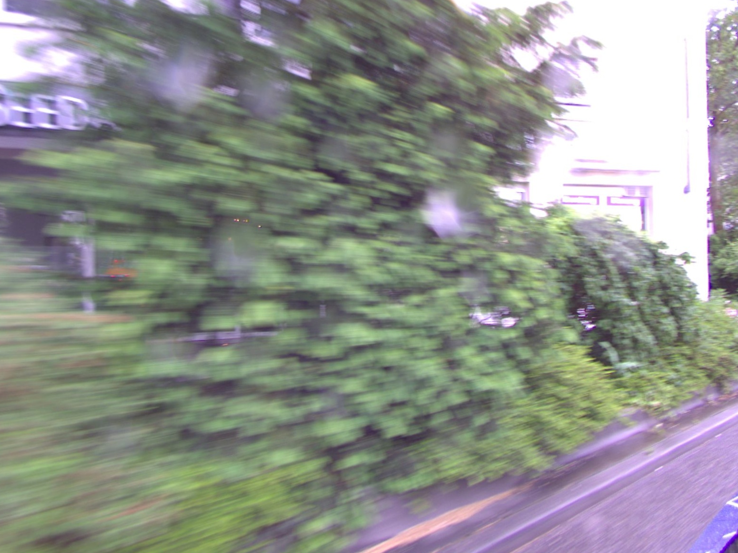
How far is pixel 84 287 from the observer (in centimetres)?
229

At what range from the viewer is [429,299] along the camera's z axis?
269cm

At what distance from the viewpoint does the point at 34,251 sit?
2.14 m

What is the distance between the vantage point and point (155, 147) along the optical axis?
88.5 inches

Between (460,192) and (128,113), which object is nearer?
(128,113)

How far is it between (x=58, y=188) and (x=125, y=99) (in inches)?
20.7

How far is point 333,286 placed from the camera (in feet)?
7.34

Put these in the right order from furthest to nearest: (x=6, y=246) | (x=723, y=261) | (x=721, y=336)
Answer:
(x=723, y=261) → (x=721, y=336) → (x=6, y=246)

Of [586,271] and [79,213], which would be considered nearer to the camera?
[79,213]

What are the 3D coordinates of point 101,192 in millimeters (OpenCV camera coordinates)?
(-1152, -351, 2017)

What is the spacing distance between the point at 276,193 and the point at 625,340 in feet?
13.7

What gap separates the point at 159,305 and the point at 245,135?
2.82 ft

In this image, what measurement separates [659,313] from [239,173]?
5.63 metres

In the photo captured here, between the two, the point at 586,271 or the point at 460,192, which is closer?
the point at 460,192

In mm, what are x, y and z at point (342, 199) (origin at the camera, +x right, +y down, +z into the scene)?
(-138, -392, 2483)

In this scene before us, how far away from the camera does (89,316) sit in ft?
5.94

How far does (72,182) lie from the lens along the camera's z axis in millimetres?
2095

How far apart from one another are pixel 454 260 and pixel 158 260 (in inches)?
62.3

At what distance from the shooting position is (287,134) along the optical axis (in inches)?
111

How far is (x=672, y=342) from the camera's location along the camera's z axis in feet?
17.8

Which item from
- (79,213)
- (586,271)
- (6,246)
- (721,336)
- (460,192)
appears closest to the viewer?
(6,246)

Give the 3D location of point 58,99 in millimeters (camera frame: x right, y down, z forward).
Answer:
(-1670, -918, 2511)

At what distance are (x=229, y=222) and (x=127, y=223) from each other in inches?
17.2
